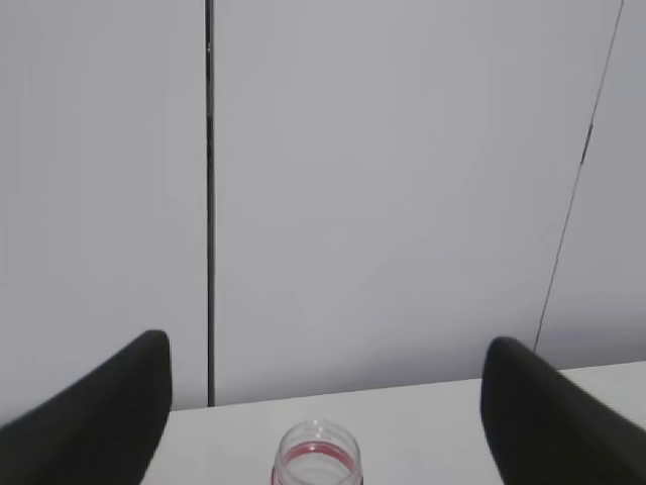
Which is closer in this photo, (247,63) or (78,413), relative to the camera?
(78,413)

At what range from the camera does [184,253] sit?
468 millimetres

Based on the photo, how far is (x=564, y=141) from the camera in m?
0.548

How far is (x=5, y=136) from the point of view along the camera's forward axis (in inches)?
15.38

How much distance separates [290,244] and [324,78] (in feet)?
0.545

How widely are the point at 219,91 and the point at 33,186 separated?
171 mm

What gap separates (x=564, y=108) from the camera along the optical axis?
53.2cm

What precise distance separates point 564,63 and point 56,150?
487 millimetres

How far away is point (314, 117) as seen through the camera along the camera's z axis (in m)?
0.465

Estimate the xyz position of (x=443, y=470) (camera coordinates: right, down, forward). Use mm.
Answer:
(103, 212, 438)

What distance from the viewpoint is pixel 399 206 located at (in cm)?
52.6

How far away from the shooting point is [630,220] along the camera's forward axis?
2.005ft

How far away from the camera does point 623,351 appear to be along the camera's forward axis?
69.7 cm

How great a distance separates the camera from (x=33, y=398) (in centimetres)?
47.5

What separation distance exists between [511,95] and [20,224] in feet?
1.551

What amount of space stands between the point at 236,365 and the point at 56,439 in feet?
1.599

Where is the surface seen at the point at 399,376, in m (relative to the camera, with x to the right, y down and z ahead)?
(0.090, 0.182, 0.612)

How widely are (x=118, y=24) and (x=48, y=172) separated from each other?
132 mm

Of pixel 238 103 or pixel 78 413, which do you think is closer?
pixel 78 413

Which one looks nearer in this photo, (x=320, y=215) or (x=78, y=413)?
(x=78, y=413)

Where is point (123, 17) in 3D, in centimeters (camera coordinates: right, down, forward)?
(-15.8, -16.4, 38.9)
